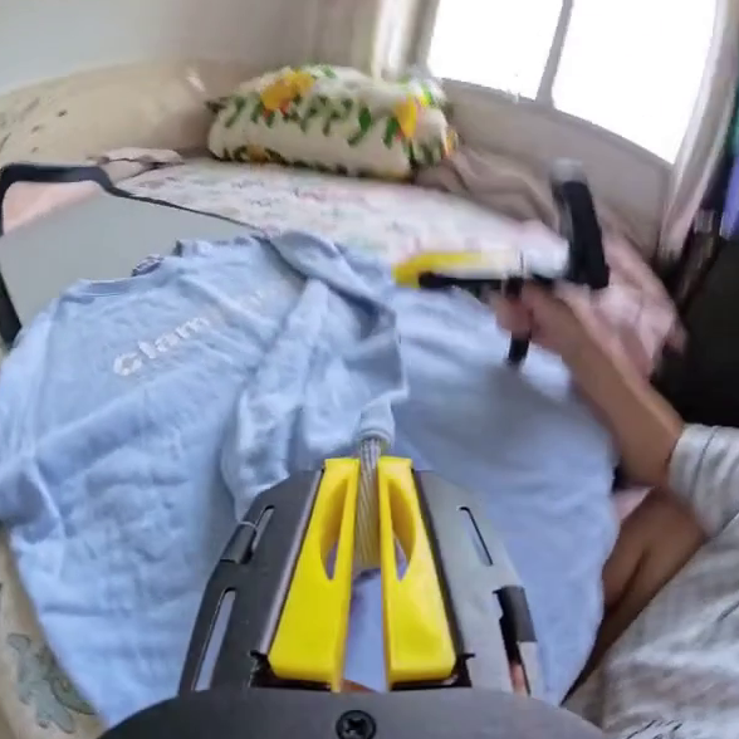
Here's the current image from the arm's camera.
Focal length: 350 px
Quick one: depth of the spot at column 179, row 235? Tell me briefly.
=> 0.701 m from the camera.
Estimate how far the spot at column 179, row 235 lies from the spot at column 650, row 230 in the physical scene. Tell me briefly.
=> My estimate is 1.829 m.
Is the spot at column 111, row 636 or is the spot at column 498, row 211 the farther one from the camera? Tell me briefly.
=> The spot at column 498, row 211 is the more distant one.
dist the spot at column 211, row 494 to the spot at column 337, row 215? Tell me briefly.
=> Approximately 0.858 m.
